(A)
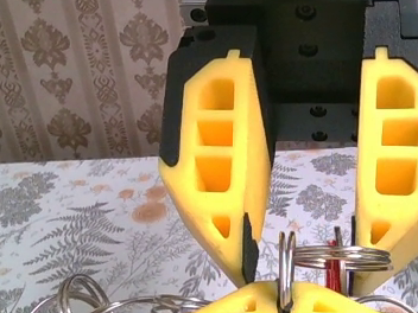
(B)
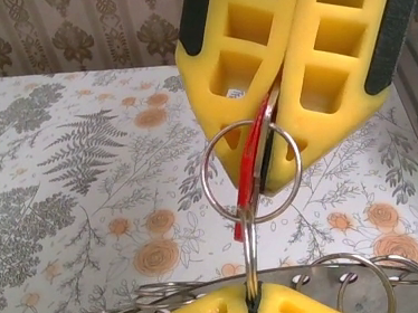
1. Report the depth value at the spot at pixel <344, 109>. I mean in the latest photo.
Roughly 3.9 inches.
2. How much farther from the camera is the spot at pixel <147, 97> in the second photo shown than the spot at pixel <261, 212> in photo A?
17.3 inches.
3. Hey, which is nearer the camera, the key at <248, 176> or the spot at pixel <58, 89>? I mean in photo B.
The key at <248, 176>.
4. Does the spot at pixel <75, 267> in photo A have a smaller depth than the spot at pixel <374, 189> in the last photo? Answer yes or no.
No.
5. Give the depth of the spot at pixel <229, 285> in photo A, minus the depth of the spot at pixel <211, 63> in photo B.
13.7 inches.
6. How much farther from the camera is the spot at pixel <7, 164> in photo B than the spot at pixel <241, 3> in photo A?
14.7 inches.
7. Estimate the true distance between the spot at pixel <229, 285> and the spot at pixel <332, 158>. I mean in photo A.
Roughly 10.2 inches.
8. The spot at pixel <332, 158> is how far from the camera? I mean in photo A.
Roughly 24.6 inches.
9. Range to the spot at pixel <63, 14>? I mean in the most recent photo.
Roughly 26.9 inches.
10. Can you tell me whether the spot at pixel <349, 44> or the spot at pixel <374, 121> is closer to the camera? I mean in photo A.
The spot at pixel <374, 121>.
